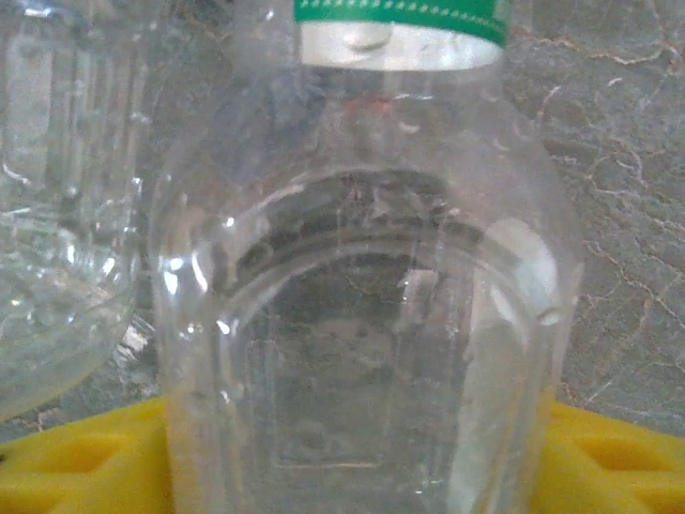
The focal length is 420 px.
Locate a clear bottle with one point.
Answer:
(364, 301)

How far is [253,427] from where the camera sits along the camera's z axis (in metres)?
0.061

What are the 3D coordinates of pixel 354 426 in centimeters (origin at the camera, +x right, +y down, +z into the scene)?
(0.1, 2.5, 6.1)

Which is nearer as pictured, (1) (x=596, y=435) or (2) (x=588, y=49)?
(1) (x=596, y=435)

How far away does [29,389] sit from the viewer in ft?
0.363

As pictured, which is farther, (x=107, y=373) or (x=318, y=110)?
(x=107, y=373)

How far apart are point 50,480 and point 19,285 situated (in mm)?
62

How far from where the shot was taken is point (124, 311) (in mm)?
106

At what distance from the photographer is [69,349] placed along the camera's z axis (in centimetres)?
10.8

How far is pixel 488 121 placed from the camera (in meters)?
0.096

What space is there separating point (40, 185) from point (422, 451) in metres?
0.099

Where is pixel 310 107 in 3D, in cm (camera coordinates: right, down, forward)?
(-0.8, -3.1, 9.0)

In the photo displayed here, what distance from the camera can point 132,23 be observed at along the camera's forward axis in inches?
3.39

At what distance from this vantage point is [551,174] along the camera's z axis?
102 millimetres

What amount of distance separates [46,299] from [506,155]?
0.118 meters

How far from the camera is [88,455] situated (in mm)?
71

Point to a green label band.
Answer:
(396, 14)

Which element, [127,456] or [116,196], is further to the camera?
[116,196]

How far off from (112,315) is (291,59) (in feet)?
0.251
